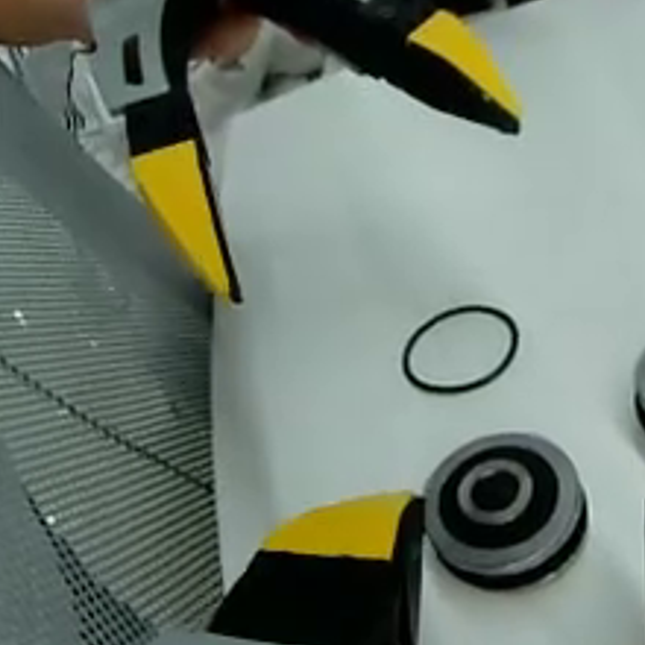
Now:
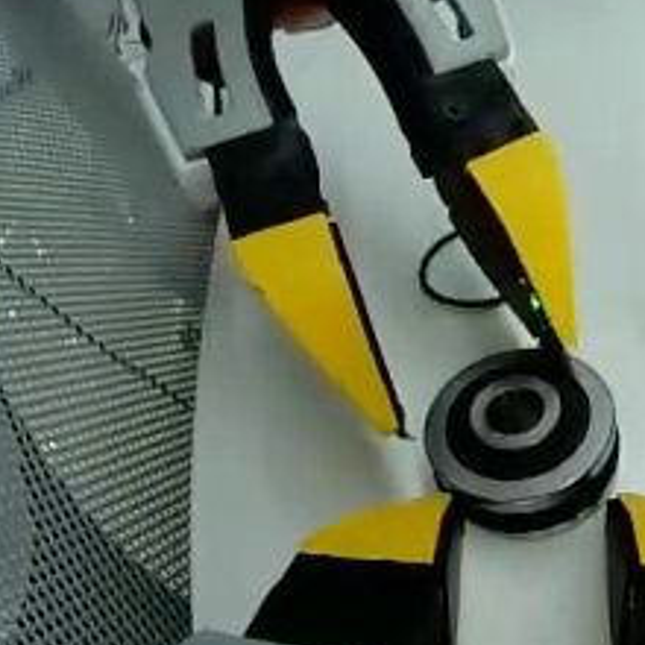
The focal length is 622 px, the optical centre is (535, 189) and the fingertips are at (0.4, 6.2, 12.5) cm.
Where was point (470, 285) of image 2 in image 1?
[448, 371]
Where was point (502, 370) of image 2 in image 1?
[481, 455]
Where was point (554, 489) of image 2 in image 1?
[536, 552]
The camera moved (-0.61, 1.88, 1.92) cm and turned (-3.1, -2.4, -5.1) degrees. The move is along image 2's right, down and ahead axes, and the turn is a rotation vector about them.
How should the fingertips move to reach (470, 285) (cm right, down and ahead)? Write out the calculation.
Same point in image 1: (448, 371)
Lens distortion: too large to triangulate
Estimated depth ~ 19.0 cm
Right of the camera = (x - centre x) * depth / focal length = (470 - 535) * 19.0 / 622 = -2.0 cm
Down from the camera = (y - centre y) * depth / focal length = (285 - 189) * 19.0 / 622 = 2.9 cm
Offset = (right, down, depth) - fingertips = (-2.0, 2.9, 19.0) - (0.4, 6.2, 12.5) = (-2.4, -3.3, 6.5) cm
Would closing now pinch that exact spot? no
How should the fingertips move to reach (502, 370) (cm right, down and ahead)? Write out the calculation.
Same point in image 1: (481, 455)
Lens distortion: too large to triangulate
Estimated depth ~ 13.6 cm
Right of the camera = (x - centre x) * depth / focal length = (502 - 535) * 13.6 / 622 = -0.7 cm
Down from the camera = (y - centre y) * depth / focal length = (370 - 189) * 13.6 / 622 = 4.0 cm
Offset = (right, down, depth) - fingertips = (-0.7, 4.0, 13.6) - (0.4, 6.2, 12.5) = (-1.1, -2.2, 1.1) cm
Would closing now pinch that exact spot? no
